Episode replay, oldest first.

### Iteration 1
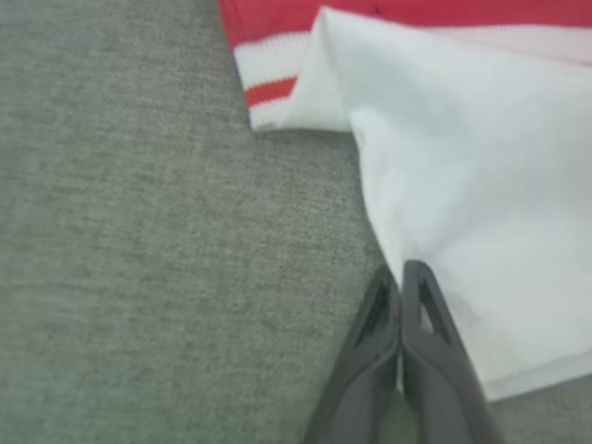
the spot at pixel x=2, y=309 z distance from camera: 0.098m.

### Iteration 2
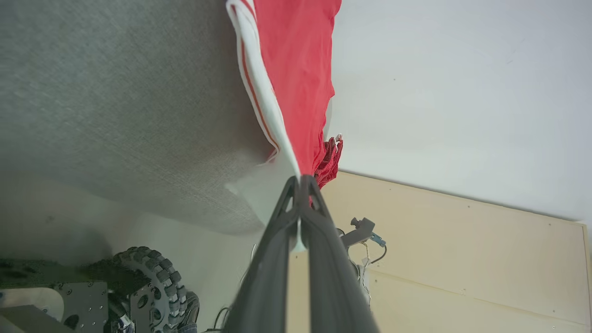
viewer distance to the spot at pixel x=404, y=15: 0.593m.
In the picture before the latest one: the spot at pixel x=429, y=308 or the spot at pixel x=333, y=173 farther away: The spot at pixel x=333, y=173.
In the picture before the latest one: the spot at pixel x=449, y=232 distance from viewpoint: 0.097m.
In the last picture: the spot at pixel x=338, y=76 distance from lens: 0.812m.
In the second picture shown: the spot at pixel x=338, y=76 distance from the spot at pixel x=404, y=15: 0.271m.
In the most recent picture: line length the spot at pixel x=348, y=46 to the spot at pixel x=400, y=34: 0.155m.
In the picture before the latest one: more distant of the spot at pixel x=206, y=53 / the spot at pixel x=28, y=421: The spot at pixel x=206, y=53.
